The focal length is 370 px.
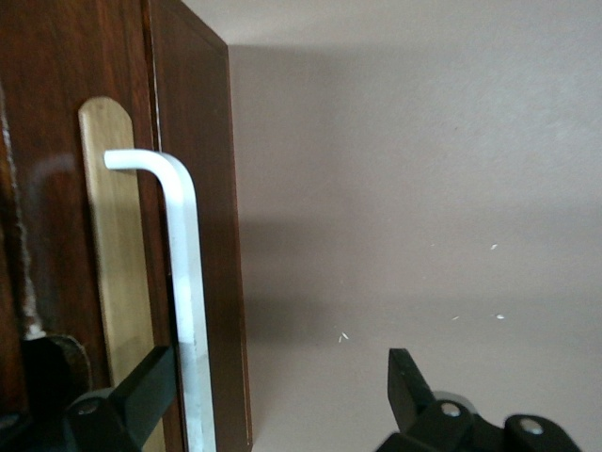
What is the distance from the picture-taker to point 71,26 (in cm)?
12.9

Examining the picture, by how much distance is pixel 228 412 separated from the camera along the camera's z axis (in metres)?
0.270

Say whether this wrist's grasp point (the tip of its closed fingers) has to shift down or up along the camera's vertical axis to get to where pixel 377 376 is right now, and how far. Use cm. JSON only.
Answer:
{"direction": "down", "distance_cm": 5.8}

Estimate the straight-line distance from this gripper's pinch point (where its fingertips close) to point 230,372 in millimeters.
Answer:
130

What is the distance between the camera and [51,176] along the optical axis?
119mm

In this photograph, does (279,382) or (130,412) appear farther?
(279,382)

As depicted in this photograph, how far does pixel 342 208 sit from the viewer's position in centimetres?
28.5

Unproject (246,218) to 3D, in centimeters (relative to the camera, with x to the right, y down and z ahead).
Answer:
(-4.7, -0.9, 30.0)

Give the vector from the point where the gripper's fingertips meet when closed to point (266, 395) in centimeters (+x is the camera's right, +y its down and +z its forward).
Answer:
(-2.3, 8.4, 15.7)

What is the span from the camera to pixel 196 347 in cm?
14.7

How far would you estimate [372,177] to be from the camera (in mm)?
277

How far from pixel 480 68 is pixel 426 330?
19.8 centimetres

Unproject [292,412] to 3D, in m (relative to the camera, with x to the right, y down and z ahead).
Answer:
(-0.010, 0.161, 0.319)

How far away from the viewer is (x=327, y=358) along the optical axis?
0.305 m

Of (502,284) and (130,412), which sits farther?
(502,284)

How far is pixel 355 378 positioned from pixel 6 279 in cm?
26.1

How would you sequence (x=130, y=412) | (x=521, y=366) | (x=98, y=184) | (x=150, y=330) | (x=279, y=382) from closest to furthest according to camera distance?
(x=130, y=412), (x=98, y=184), (x=150, y=330), (x=521, y=366), (x=279, y=382)

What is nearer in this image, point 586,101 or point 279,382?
point 586,101

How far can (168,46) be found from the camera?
19.4 cm

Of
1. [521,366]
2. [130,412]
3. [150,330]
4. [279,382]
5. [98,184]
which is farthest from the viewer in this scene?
[279,382]

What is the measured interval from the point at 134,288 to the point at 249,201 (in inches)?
5.92

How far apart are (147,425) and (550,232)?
0.908 feet

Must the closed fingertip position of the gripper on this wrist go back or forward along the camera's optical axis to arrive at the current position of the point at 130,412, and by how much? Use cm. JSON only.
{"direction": "back", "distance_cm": 5.1}

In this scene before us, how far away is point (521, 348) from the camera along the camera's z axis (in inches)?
10.88

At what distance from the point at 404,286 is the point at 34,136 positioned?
0.248m

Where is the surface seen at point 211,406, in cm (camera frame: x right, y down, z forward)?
(-4.1, 7.9, 16.2)

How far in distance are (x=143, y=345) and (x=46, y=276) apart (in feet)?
0.198
